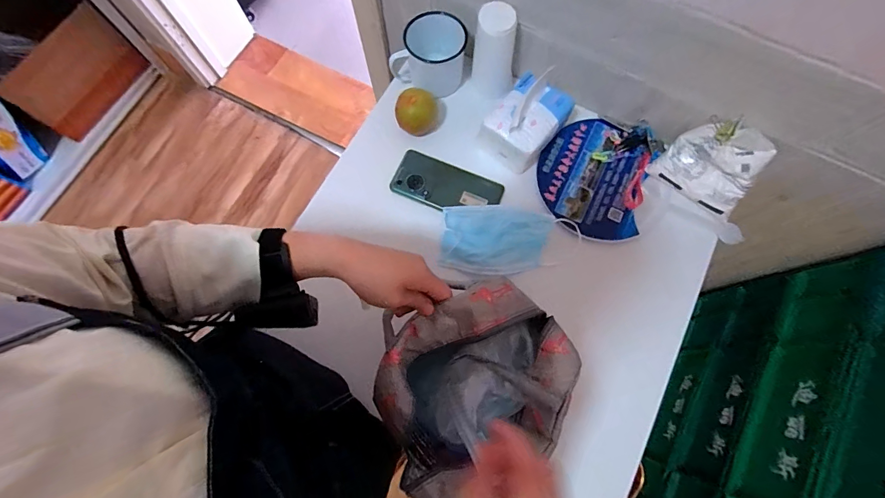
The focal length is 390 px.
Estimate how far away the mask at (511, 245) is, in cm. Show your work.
Edge pixels: (443, 209), (568, 220)
Actual span ~ 18.8 cm
Span in pixels = sqrt((568 - 443)**2 + (220 - 209)**2) = 125 px
Depth = focal length * actual span / span in pixels = 390 * 18.8 / 125 = 58.7 cm
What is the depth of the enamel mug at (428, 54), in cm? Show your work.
Edge pixels: (453, 15), (417, 87)
Actual span ~ 13.4 cm
Span in pixels = sqrt((453 - 417)**2 + (87 - 15)**2) = 80 px
Depth = focal length * actual span / span in pixels = 390 * 13.4 / 80 = 65.3 cm
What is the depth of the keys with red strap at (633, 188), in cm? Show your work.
Edge pixels: (606, 138), (642, 194)
Actual span ~ 10.5 cm
Span in pixels = sqrt((642 - 606)**2 + (194 - 138)**2) = 67 px
Depth = focal length * actual span / span in pixels = 390 * 10.5 / 67 = 61.1 cm
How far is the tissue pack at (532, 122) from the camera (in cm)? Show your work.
Edge pixels: (548, 72), (485, 148)
Actual span ~ 15.2 cm
Span in pixels = sqrt((548 - 485)**2 + (148 - 72)**2) = 99 px
Depth = focal length * actual span / span in pixels = 390 * 15.2 / 99 = 59.9 cm
